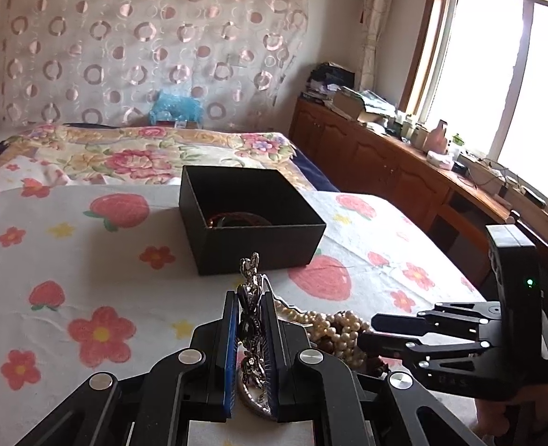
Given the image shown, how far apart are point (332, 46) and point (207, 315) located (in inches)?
99.01

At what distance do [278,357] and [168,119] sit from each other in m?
1.991

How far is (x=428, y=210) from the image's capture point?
4.385 ft

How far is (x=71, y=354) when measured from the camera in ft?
0.513

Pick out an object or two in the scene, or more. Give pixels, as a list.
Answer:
- black box (251,218)

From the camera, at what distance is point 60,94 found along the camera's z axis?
4.766ft

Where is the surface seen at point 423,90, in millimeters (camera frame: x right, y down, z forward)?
(1128, -974, 1787)

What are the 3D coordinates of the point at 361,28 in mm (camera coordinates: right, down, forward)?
(741, -1554, 1880)

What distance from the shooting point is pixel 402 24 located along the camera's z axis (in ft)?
5.520

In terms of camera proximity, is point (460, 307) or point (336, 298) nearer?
point (460, 307)

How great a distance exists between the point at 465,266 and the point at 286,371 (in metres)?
1.802

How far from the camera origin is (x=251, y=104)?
7.002 ft

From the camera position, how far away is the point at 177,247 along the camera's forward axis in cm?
29.1

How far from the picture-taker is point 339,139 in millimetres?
1908

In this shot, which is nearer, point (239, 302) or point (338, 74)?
point (239, 302)

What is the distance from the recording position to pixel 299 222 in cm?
33.2

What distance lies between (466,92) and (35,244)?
7.389 ft

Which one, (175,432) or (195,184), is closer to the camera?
(175,432)
